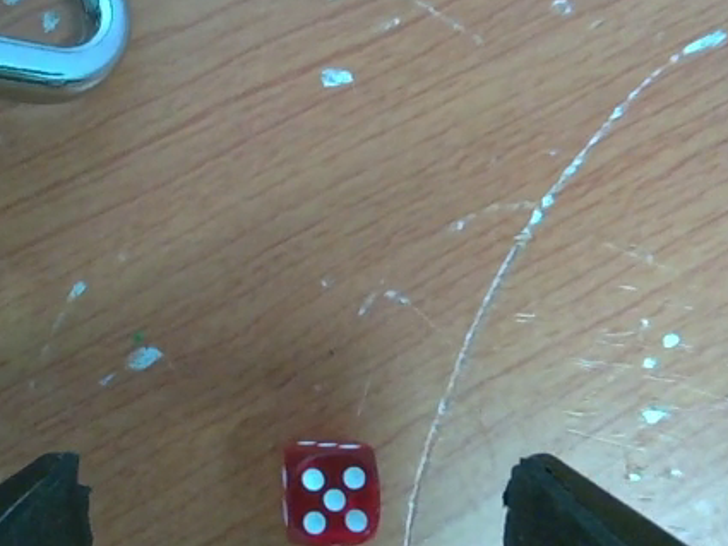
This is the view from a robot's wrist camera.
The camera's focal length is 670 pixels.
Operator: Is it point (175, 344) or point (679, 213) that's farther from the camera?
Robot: point (679, 213)
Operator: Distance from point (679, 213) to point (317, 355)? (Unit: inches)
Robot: 3.2 inches
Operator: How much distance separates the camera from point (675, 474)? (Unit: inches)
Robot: 5.5 inches
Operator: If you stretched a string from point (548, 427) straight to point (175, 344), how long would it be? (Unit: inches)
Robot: 2.9 inches
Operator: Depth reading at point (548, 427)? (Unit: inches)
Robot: 5.3 inches
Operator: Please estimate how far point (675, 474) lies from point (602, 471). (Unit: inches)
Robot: 0.6 inches
